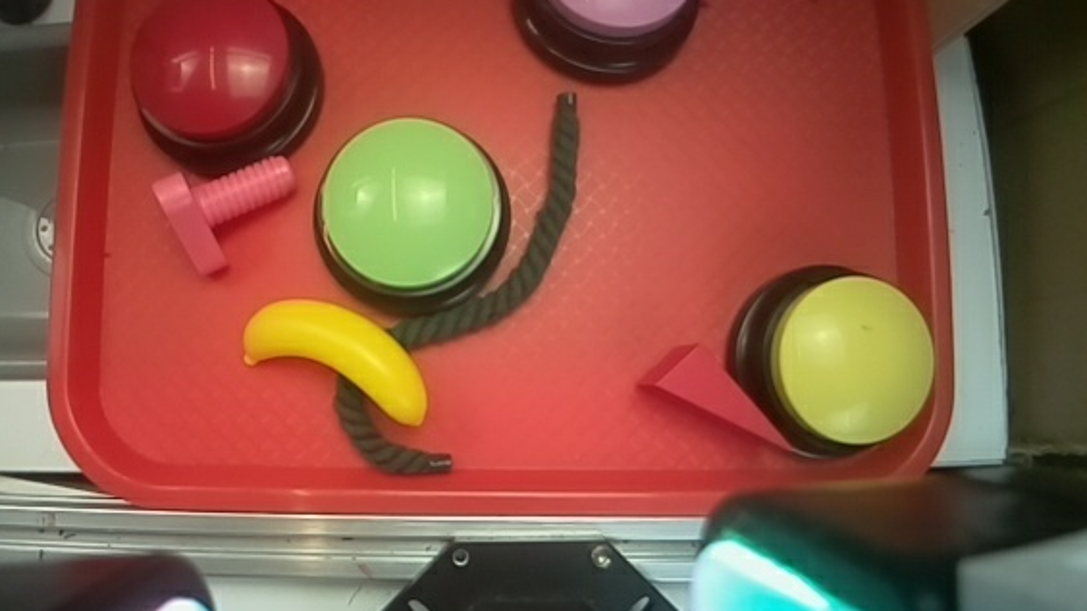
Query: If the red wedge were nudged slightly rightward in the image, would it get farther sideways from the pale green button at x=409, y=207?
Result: yes
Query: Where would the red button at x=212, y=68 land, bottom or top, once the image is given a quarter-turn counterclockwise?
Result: bottom
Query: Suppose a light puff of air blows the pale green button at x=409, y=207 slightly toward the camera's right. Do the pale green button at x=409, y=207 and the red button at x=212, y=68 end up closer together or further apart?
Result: further apart
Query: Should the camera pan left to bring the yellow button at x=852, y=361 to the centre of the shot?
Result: no
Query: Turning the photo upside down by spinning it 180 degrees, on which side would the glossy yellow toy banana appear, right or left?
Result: right
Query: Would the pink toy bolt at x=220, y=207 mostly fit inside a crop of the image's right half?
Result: no
